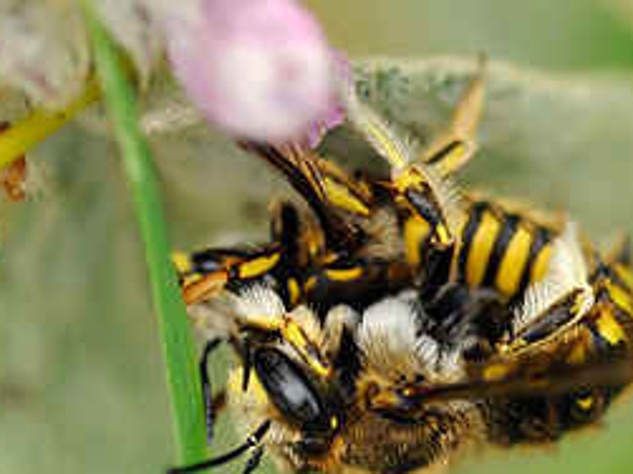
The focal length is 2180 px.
the mating bee pair at (414, 336) distance from lens (m) = 0.067
